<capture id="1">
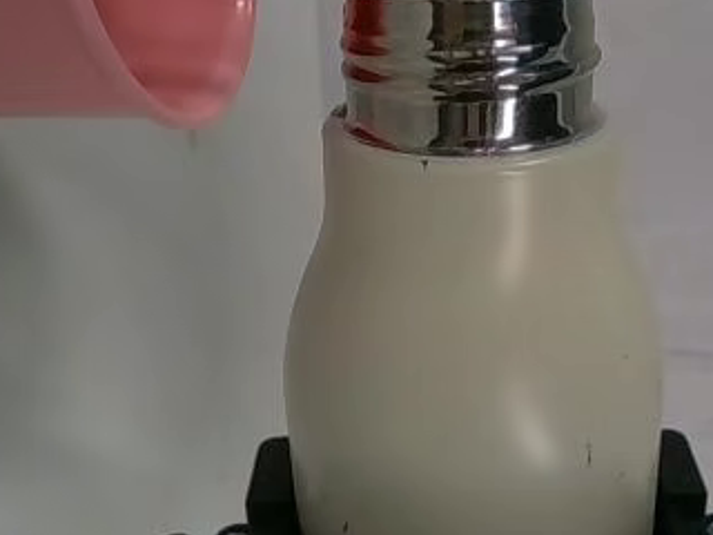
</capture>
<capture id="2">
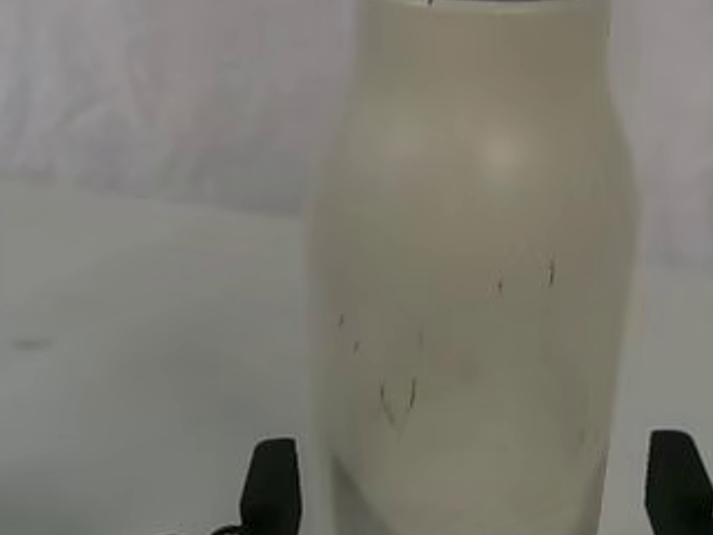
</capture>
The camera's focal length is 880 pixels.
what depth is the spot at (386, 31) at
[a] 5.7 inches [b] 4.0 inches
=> a
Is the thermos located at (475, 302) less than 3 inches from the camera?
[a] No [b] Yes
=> a
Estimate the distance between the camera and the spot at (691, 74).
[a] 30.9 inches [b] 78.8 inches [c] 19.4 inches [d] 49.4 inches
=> c
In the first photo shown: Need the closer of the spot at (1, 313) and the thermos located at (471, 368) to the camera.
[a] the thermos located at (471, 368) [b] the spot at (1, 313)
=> a
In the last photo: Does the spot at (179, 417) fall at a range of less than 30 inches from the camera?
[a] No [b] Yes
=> b
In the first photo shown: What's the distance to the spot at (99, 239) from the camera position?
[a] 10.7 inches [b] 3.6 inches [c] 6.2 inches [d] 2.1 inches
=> a
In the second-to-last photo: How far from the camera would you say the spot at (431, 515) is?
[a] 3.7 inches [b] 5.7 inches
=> b
